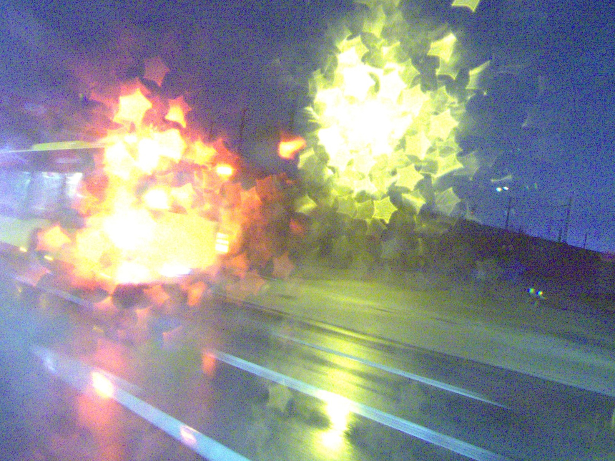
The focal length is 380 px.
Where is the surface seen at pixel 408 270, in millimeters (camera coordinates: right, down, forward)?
(6837, 2631, 26023)

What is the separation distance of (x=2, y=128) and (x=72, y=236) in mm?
24959

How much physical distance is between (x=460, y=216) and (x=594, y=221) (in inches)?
1153

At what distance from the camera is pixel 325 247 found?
25556 mm

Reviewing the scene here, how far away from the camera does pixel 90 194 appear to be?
7161mm

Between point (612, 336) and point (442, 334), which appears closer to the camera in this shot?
point (442, 334)

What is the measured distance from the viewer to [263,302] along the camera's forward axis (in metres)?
9.05

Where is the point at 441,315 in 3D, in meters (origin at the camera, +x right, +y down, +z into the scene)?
(3.74, 2.29, 10.73)

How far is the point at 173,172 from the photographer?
6914mm

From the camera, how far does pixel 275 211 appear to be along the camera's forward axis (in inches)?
1121

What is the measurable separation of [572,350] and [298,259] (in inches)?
605

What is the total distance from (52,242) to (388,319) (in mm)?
7622

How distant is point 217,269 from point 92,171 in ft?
9.99

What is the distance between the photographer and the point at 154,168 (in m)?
6.59

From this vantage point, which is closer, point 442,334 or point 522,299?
point 442,334

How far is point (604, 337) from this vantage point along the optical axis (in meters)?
10.6

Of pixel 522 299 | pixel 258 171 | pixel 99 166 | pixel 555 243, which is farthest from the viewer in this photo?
pixel 555 243

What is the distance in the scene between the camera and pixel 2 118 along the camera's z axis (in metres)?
23.6

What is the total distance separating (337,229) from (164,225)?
2663cm

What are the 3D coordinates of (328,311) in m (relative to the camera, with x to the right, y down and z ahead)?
(0.49, 1.86, 9.01)

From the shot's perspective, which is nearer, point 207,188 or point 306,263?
point 207,188

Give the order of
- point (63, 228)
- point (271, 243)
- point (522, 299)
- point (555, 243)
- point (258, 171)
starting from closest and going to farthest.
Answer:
point (63, 228) → point (522, 299) → point (271, 243) → point (258, 171) → point (555, 243)

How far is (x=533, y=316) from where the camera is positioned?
1306 centimetres
